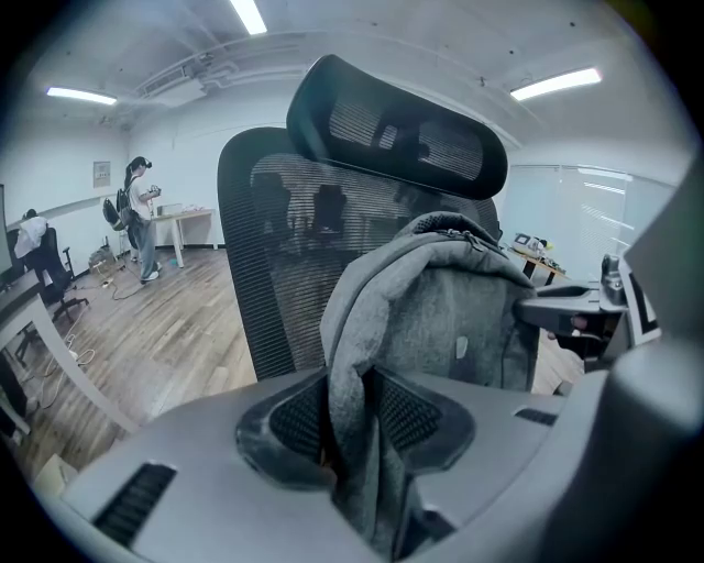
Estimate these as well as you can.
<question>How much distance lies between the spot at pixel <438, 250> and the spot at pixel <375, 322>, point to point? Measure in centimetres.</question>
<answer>7 centimetres</answer>
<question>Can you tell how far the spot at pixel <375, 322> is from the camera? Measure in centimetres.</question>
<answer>9 centimetres</answer>
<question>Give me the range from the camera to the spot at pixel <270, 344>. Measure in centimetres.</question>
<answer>16 centimetres</answer>
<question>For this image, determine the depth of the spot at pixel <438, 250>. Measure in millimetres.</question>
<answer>112 millimetres</answer>
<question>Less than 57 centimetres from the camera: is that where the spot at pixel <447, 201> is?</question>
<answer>yep</answer>
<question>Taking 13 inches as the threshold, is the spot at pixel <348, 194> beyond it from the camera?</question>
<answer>nope</answer>
